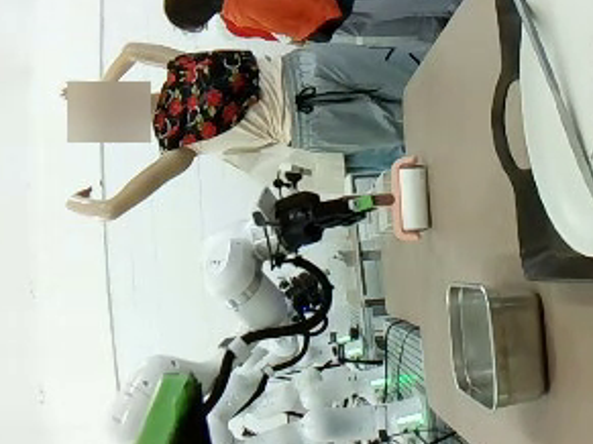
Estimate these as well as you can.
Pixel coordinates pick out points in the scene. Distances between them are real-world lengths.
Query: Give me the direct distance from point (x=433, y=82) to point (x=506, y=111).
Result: 36.4 centimetres
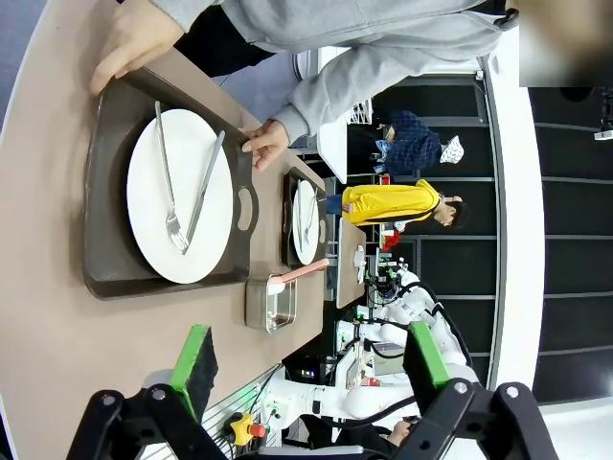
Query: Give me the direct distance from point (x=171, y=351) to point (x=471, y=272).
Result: 482.4 centimetres
